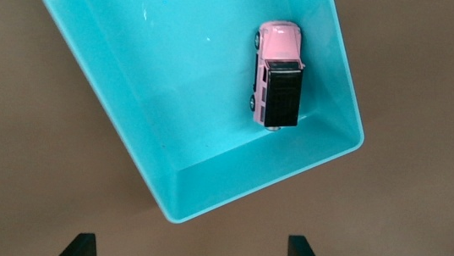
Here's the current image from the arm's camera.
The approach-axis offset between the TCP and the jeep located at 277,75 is 22.3 cm.
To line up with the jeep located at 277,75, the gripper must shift right.
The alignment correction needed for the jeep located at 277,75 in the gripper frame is 8.3 cm right and 8.9 cm up.
